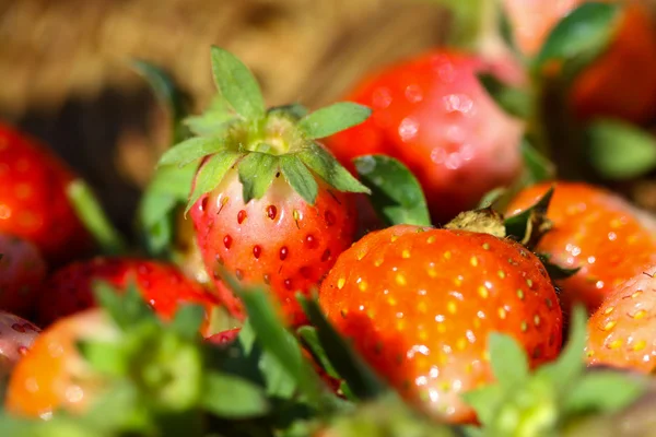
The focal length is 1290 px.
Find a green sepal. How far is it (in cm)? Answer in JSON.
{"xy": [342, 355], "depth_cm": 17.1}
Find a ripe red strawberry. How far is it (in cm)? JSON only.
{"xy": [268, 190], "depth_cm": 19.2}
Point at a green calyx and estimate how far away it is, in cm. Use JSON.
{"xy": [262, 139], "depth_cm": 20.1}
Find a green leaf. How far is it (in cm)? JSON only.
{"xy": [278, 340], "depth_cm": 15.5}
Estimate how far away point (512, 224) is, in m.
0.205
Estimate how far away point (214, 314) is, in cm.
21.5
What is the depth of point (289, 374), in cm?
15.8
